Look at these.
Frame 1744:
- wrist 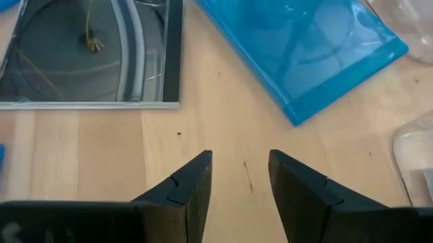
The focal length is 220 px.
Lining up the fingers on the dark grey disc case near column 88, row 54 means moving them 5 inches left and 2 inches up.
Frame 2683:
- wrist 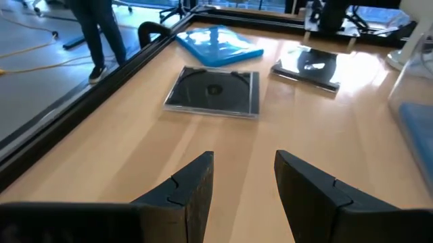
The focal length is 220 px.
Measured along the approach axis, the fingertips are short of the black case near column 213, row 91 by 11 inches.
